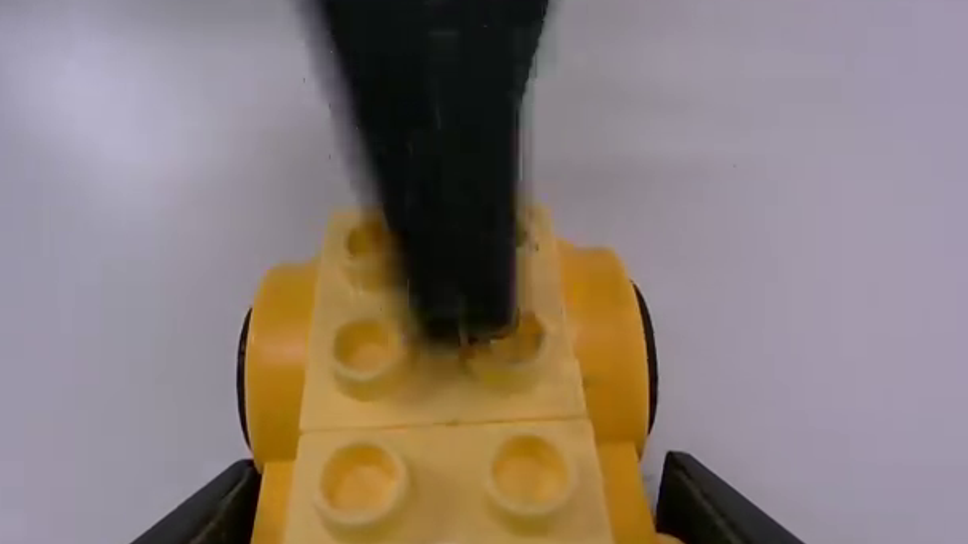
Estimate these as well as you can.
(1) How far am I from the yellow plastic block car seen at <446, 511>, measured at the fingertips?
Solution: About 34 mm.
